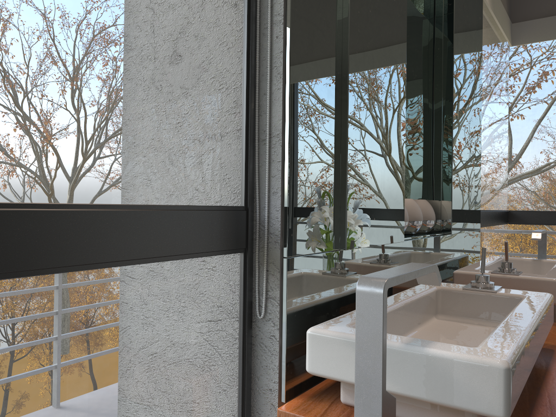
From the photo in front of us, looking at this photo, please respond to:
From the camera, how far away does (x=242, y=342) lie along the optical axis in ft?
3.18

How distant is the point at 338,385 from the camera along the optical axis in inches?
39.9

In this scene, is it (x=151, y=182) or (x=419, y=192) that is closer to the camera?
(x=419, y=192)

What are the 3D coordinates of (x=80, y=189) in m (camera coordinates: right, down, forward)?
(-1.19, -0.09, 2.89)

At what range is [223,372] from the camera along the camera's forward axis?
4450 mm

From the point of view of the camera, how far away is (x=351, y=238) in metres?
1.15

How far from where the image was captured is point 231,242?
93 centimetres

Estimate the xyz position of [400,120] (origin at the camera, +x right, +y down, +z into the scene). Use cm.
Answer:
(36, -25, 142)

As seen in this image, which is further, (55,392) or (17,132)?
(55,392)

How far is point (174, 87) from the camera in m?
5.07

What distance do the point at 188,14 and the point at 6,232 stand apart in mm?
5210

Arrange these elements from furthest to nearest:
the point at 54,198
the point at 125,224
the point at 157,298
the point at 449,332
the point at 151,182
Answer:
1. the point at 54,198
2. the point at 151,182
3. the point at 157,298
4. the point at 449,332
5. the point at 125,224

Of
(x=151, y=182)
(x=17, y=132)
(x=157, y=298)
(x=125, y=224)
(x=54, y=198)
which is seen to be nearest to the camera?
(x=125, y=224)

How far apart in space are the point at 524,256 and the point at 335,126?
6.96 metres

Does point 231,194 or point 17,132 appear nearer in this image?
point 17,132

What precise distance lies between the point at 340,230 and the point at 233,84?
429 centimetres

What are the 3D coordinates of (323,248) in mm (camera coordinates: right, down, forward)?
(102, 100, 1075)

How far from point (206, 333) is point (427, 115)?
357cm

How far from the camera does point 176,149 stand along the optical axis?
17.7 ft

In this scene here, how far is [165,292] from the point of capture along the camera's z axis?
16.7 ft

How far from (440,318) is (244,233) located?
728mm

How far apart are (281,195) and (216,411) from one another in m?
4.05

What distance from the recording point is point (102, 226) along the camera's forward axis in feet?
2.28
